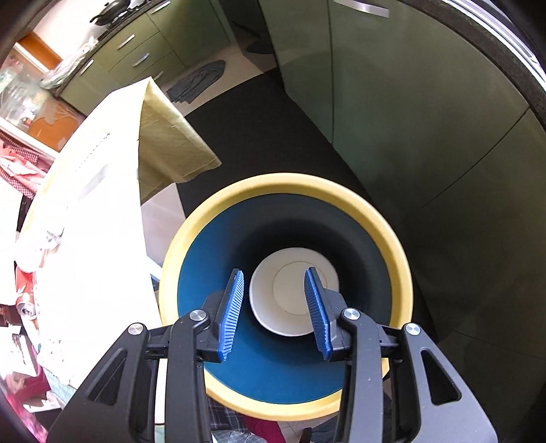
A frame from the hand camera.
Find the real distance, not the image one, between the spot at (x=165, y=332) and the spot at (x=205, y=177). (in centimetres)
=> 98.0 centimetres
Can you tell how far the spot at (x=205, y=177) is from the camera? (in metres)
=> 0.969 metres
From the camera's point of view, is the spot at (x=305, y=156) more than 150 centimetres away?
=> No
